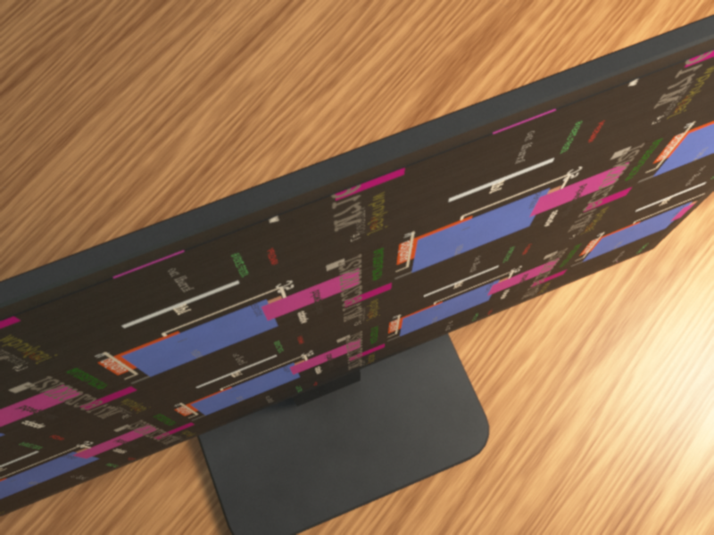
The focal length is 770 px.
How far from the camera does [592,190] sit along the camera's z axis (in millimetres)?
352

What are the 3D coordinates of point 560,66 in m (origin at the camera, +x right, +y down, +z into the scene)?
(0.192, -0.190, 0.730)

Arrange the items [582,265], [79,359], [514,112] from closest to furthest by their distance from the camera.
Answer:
[514,112] → [79,359] → [582,265]

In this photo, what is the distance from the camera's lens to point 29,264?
67.1cm

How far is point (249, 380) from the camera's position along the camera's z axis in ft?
1.396

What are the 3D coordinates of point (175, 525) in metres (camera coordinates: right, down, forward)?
(-0.142, 0.201, 0.602)

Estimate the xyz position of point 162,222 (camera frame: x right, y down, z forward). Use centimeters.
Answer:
(-5.8, -1.3, 22.9)

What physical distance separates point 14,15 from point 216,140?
247 mm

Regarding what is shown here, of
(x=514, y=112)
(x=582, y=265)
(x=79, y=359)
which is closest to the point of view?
(x=514, y=112)

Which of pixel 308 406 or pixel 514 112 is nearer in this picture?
pixel 514 112

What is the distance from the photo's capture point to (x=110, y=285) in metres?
0.237

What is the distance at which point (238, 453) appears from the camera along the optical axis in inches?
23.98

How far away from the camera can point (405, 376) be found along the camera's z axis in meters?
0.627

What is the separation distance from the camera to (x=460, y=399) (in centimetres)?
62.1

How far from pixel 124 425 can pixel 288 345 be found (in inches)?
3.93

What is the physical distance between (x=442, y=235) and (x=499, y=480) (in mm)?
347

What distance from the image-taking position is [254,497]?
0.598 m

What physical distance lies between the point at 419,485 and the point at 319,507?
8.1 cm

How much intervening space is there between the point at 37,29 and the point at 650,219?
599 mm

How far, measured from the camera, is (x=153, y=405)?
1.285 feet

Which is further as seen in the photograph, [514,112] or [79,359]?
[79,359]

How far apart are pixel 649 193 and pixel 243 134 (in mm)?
412

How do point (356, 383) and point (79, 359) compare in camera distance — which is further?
point (356, 383)
